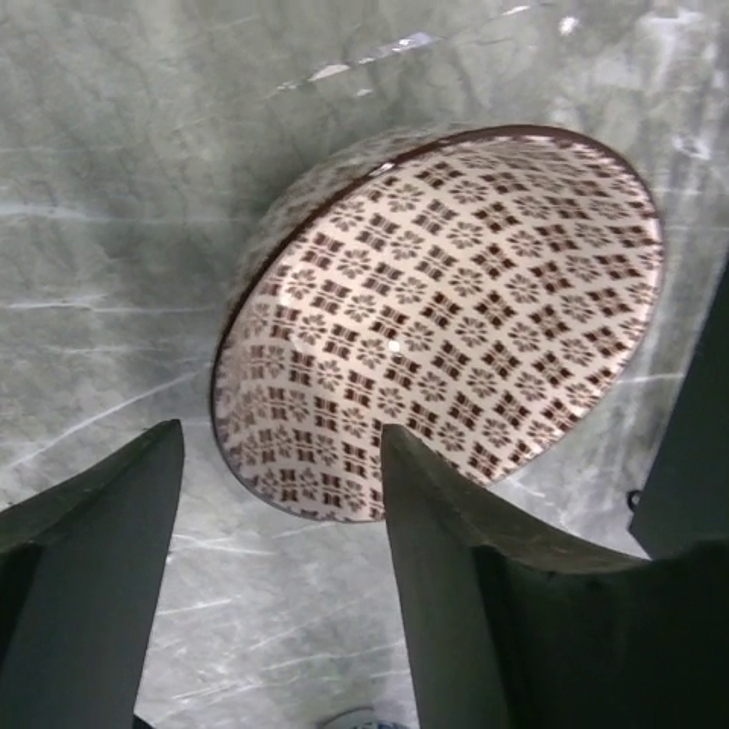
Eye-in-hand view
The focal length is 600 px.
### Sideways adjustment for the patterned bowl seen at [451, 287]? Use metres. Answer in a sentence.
The sideways correction needed to align the end effector with the patterned bowl seen at [451, 287] is 0.048 metres right.

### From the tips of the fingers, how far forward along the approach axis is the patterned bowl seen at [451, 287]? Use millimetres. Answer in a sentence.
Depth-wise, along the approach, the patterned bowl seen at [451, 287] lies in front of the fingers by 44 millimetres.

